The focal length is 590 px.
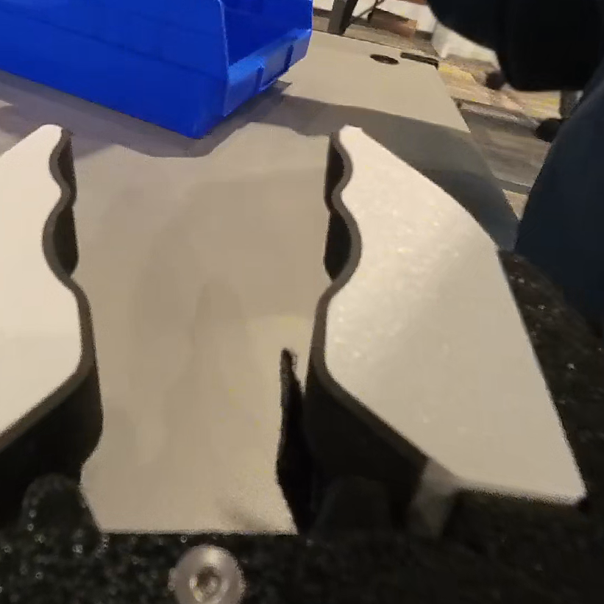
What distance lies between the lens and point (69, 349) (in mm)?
74

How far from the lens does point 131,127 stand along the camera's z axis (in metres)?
0.39

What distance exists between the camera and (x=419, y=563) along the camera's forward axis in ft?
0.20

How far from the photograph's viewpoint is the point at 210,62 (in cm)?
35.4

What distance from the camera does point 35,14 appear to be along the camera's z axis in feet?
1.20

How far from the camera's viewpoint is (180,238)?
0.30 metres
